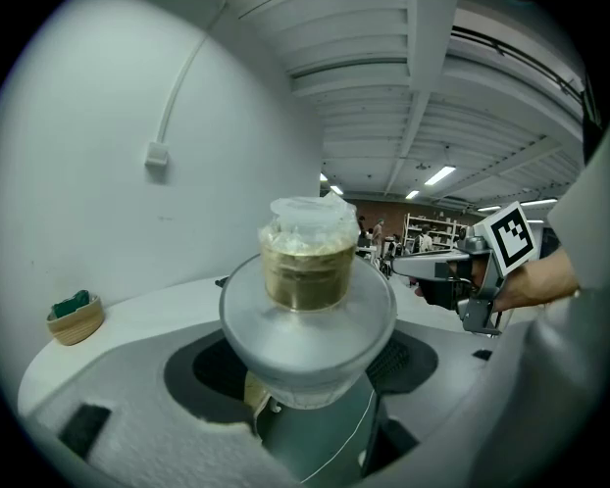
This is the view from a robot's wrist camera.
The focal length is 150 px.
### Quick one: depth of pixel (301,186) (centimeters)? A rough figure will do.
Its depth is about 163 cm.

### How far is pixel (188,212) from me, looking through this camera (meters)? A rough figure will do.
0.61 m, roughly.

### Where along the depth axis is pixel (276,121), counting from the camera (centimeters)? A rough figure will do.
About 103 cm.

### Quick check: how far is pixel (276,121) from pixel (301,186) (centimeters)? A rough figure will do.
approx 74 cm

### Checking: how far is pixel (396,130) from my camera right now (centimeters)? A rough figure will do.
Estimated at 173 cm.

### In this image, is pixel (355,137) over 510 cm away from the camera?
no

